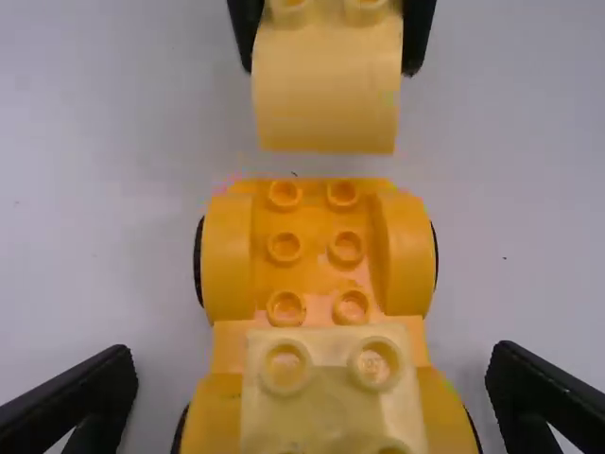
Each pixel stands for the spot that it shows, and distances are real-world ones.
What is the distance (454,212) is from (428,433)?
0.265 feet

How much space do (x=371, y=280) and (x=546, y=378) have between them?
1.62 inches

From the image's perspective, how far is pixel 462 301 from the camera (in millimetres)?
113

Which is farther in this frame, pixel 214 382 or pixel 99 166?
pixel 99 166

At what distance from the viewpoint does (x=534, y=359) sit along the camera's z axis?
0.259 feet

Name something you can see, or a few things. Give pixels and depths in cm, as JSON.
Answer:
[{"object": "pale yellow block", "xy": [332, 402], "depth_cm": 6.4}]

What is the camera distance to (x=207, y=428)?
0.068 m

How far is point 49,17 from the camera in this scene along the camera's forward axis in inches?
6.70

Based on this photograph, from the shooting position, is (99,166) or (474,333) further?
(99,166)

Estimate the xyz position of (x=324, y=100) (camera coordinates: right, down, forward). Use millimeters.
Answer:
(3, -28, 79)

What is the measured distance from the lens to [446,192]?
0.132 meters

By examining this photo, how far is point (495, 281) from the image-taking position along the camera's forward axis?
116 millimetres

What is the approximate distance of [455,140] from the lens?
5.64 inches

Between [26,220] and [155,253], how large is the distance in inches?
1.80

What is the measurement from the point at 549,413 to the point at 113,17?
22.0 cm

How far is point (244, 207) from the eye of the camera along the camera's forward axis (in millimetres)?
93

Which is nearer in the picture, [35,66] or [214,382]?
[214,382]

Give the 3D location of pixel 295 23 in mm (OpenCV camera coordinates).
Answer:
(-3, -44, 77)
